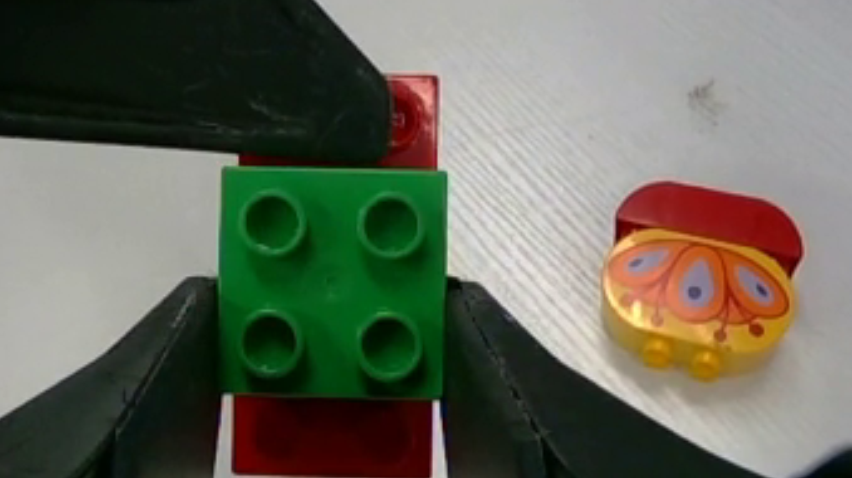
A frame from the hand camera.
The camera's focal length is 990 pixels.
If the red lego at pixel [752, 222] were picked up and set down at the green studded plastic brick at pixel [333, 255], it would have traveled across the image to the left.
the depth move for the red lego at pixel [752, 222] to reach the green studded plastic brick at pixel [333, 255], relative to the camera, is closer
